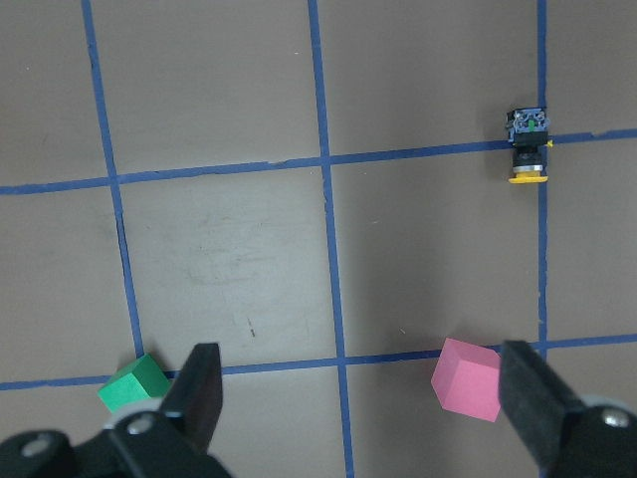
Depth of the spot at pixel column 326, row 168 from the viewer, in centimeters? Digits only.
51.5
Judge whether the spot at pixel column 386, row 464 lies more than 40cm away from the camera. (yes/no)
Yes.
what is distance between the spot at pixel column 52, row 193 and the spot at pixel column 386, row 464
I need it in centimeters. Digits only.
51.1
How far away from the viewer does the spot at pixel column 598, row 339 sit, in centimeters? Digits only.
55.0
